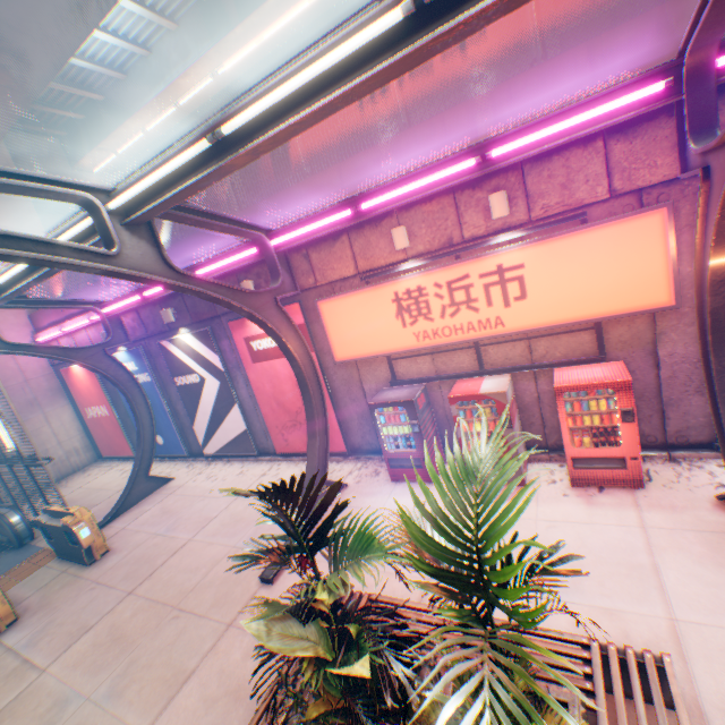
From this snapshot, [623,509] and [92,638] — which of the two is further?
[92,638]

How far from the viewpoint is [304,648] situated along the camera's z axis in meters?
2.97

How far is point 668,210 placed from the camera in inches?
216

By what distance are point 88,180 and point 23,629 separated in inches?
798

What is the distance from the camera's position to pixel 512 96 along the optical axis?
6090 millimetres

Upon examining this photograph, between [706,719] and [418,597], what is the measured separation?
3154 mm

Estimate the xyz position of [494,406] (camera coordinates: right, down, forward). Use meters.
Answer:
(2.60, 0.86, 7.14)

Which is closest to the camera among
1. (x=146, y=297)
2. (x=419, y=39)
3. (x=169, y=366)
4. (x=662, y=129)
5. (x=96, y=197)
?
(x=419, y=39)

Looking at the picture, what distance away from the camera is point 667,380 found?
254 inches

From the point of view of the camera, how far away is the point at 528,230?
21.4 feet

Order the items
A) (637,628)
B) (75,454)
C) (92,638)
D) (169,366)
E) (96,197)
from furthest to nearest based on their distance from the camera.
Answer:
(75,454), (169,366), (92,638), (96,197), (637,628)

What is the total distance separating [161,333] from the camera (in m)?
12.2

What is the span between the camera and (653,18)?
5.12m

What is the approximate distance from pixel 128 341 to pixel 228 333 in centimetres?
382

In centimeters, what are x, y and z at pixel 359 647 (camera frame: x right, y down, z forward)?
(-2, 231, 294)

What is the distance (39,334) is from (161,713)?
16.4 metres

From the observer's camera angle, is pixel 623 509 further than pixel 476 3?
Yes

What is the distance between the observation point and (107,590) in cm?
773

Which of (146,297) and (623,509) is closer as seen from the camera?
(623,509)

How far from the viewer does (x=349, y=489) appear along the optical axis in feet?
28.8

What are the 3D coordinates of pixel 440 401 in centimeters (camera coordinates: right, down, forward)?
(183, 92, 854)

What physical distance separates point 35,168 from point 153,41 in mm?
8538

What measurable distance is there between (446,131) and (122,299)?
9.99 m
